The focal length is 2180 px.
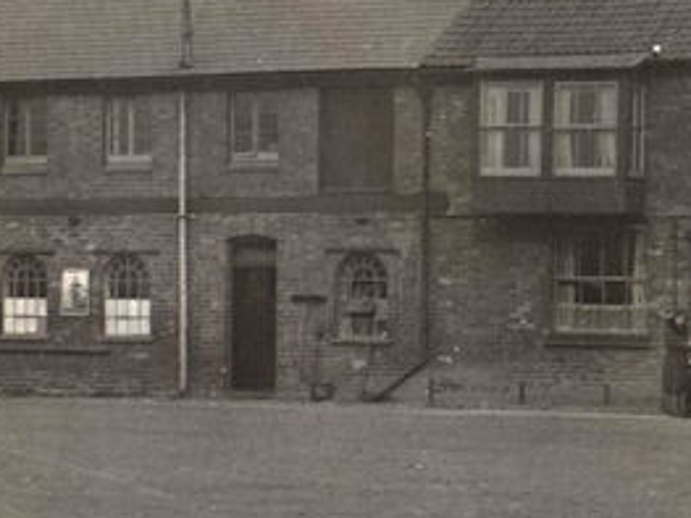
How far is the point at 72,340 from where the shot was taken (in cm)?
3760

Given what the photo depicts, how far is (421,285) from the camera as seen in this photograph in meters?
34.7

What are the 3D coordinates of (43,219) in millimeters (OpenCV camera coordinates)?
(-5214, -684, 37917)

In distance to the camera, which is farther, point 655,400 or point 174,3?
point 174,3

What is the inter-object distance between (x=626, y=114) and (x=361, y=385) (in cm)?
627

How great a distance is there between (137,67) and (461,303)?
7404 millimetres

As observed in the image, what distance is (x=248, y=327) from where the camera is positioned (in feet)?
120

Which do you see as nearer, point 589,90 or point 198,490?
point 198,490

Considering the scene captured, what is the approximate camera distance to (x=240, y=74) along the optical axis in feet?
119

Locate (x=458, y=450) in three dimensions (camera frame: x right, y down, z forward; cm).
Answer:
(126, 213, 2428)

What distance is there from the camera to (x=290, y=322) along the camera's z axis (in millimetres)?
35800

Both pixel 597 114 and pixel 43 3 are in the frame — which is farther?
pixel 43 3

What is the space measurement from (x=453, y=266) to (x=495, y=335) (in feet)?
4.32

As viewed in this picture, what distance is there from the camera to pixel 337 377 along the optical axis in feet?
116

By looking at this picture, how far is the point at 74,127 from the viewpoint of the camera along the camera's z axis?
3801 cm

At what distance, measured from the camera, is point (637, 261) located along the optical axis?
109 ft

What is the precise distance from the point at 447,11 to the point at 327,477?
16.3m

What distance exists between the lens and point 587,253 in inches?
1323

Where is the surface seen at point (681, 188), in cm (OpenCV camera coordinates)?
(507, -107, 3267)

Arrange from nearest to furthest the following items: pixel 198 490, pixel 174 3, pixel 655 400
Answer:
pixel 198 490, pixel 655 400, pixel 174 3

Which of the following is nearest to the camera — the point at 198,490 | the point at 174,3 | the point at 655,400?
the point at 198,490

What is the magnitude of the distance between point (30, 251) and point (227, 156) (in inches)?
161

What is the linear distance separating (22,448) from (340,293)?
38.8 feet
